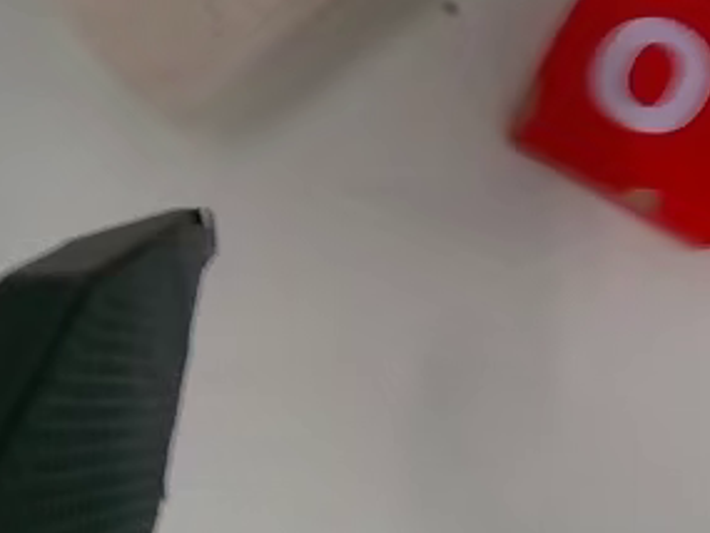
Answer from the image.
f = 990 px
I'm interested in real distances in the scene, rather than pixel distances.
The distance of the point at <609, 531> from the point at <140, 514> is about 81 millimetres.
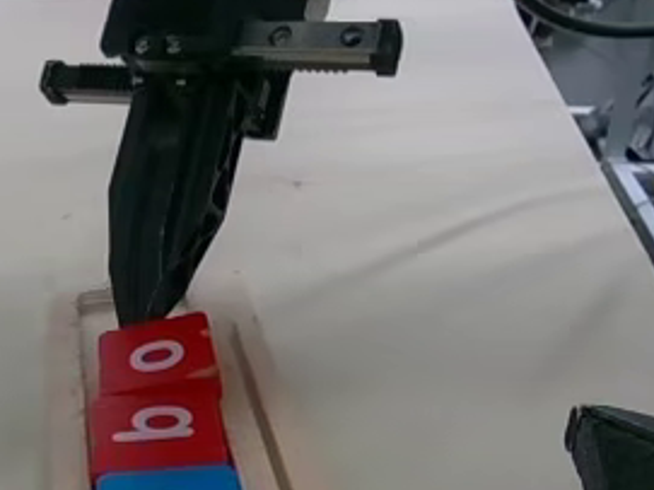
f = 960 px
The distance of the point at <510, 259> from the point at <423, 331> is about 69 millimetres.
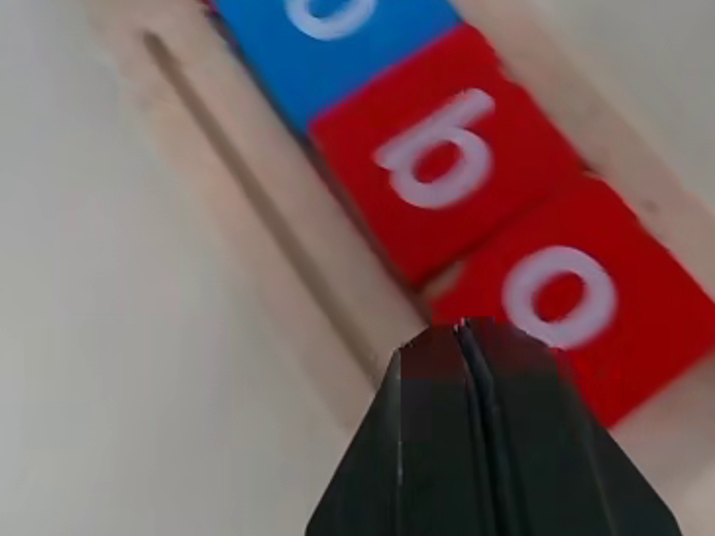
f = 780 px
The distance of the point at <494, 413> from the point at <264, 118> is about 77 millimetres.
